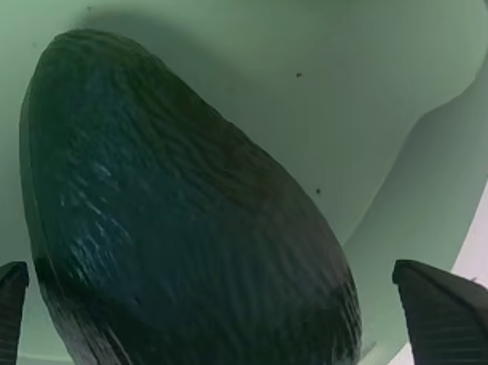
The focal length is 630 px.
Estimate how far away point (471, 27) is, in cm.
15.9
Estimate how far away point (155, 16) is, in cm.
14.9
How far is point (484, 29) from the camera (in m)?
0.16
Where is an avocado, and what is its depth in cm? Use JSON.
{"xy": [195, 278], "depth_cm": 10.7}
